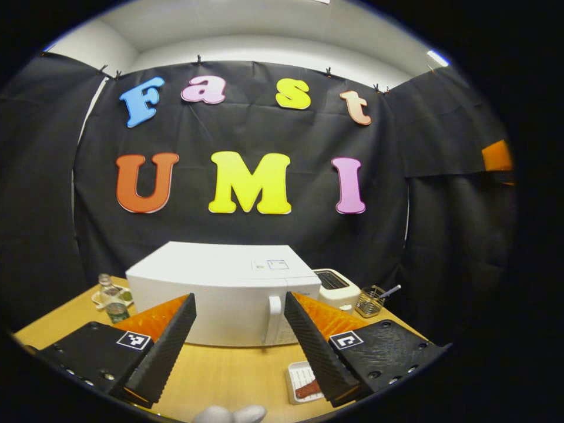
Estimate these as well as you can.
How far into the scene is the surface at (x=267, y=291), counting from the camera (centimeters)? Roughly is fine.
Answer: 30
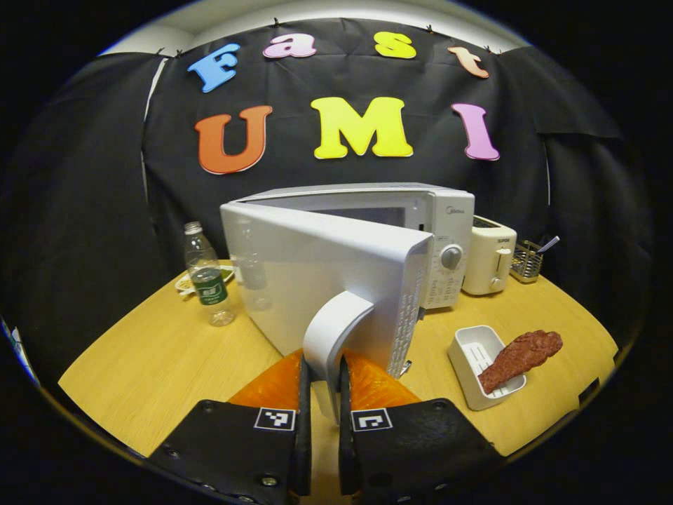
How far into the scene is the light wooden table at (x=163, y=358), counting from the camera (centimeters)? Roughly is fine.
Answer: 25
